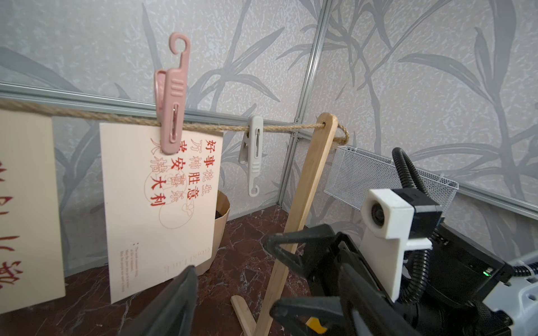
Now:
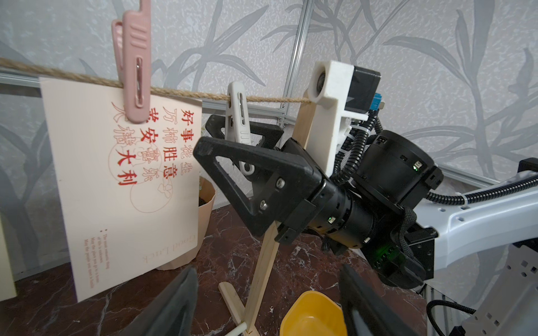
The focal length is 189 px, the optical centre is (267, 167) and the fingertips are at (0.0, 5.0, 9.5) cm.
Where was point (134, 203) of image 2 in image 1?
[161, 221]
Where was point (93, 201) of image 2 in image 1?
[130, 222]
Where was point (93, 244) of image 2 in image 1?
[127, 255]
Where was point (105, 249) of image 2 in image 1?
[136, 259]
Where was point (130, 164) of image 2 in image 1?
[161, 188]
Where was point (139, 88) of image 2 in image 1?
[173, 127]
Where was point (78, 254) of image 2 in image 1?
[115, 263]
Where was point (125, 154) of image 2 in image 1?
[158, 180]
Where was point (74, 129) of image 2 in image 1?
[120, 162]
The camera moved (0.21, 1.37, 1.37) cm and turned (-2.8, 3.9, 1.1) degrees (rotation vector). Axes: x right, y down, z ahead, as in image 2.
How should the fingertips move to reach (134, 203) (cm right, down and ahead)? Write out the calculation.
Match in image 1: (161, 221)
Lens distortion: small, but non-square pixels can throw off triangulation
Estimated depth ~ 14.6 cm
Right of the camera = (x - centre x) * depth / focal length = (134 - 267) * 14.6 / 189 = -10.3 cm
Down from the camera = (y - centre y) * depth / focal length = (203 - 167) * 14.6 / 189 = 2.8 cm
Offset = (right, down, depth) - fingertips = (-10.3, 2.8, 14.6) - (0.0, 5.0, 9.5) = (-10.3, -2.2, 5.1) cm
Would closing now pinch that exact spot? no
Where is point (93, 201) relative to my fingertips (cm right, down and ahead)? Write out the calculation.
Match in image 1: (130, 222)
Lens distortion: small
Corrected for the turn = (130, 222) rotated by (2.8, -3.9, -1.1) degrees = (112, 218)
Parallax in x = 112 - 93 = 19 px
Pixels from centre = 112 - 267 = -155 px
Depth = (focal length * move right - pixels from centre * move ahead) / parallax = (189 * 0.21 - (-155) * 1.37) / 19 = (39.69 - (-212.35)) / 19 = 252.04 / 19 = 13.3 cm
Right of the camera ~ -12.4 cm
Down from the camera ~ 2.3 cm
Offset = (right, down, depth) - fingertips = (-12.4, 2.3, 13.3) - (0.0, 5.0, 9.5) = (-12.4, -2.7, 3.8) cm
Would closing now pinch that exact spot? no
